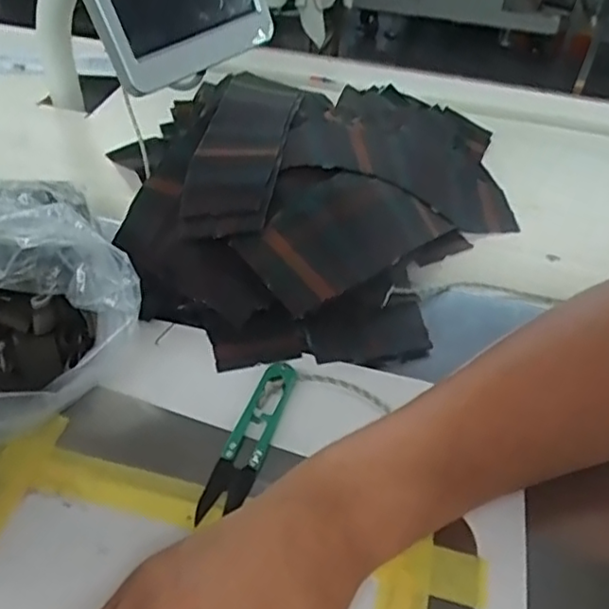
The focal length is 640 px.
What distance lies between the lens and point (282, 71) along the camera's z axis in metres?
0.695

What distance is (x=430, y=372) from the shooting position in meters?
0.393

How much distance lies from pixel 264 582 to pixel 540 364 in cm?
16.6

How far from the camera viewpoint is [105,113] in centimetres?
62.2

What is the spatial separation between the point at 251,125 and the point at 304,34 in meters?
1.881

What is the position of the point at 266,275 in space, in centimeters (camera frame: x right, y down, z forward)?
(-2.3, -1.7, 37.6)

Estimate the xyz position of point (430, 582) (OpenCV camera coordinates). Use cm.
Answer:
(6.0, 13.2, 30.3)

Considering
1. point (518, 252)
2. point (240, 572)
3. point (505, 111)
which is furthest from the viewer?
point (505, 111)

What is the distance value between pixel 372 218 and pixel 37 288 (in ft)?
0.693

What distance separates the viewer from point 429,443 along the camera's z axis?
0.278 meters

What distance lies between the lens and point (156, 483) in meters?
0.332

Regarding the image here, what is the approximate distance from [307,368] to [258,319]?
4.4cm

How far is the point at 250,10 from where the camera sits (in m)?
0.507

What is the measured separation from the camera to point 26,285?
1.166 feet

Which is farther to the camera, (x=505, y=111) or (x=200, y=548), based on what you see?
(x=505, y=111)

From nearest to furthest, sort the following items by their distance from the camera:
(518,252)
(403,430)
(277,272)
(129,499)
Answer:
1. (403,430)
2. (129,499)
3. (277,272)
4. (518,252)

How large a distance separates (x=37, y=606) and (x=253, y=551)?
0.113m

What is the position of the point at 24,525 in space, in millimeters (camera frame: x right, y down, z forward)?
(-139, 110, 316)

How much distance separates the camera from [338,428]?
0.364 meters

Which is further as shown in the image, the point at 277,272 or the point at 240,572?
the point at 277,272

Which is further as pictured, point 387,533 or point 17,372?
point 17,372

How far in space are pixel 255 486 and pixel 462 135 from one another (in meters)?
0.389

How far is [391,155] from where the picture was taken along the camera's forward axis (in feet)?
1.557
